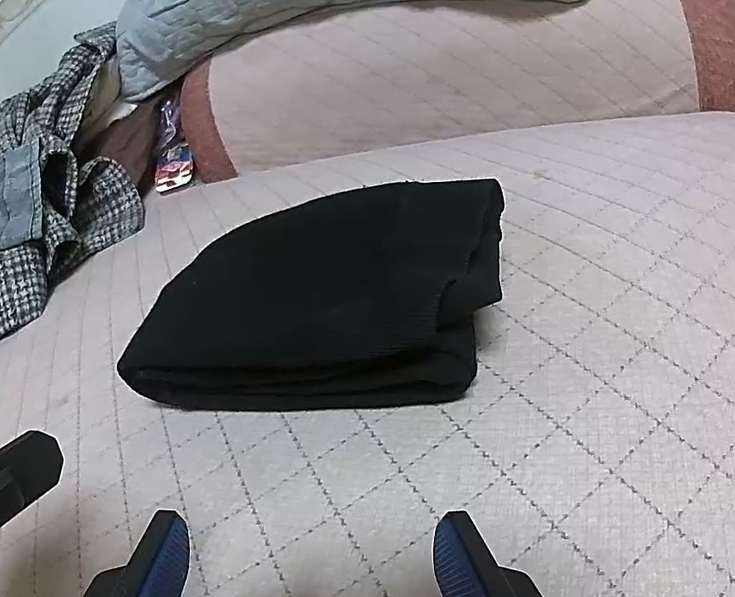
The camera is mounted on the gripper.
Input: How far off is pixel column 696, row 132 from whoever took this picture? (Unit: cm)
Output: 42.8
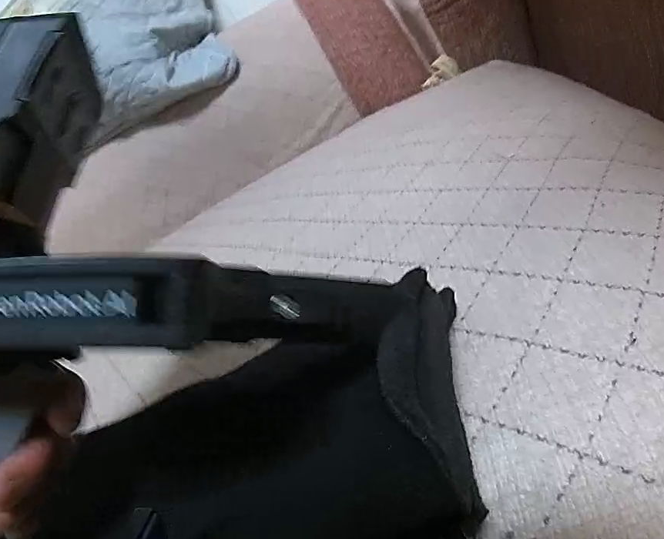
Input: How far off is pixel column 162, row 139 from whoever took this picture? (Unit: cm)
Output: 63.9
